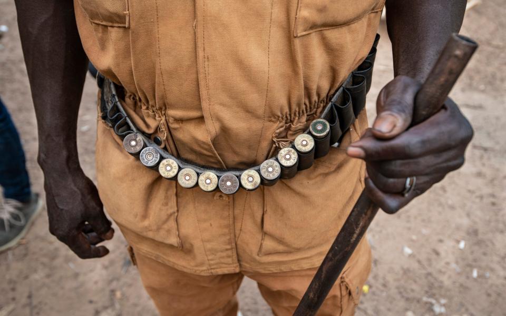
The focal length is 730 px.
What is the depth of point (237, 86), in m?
0.771
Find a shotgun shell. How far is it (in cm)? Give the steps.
Pixel: (304, 150)
Endpoints: (304, 134), (305, 168)
Span in pixels = sqrt((305 - 304)^2 + (168 - 134)^2) = 34 px
Actual span: about 3.9 cm
Depth = focal length * actual span / span in pixels = 730 * 3.9 / 34 = 83.7 cm
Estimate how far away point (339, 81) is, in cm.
81.6
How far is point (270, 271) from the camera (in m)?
0.914
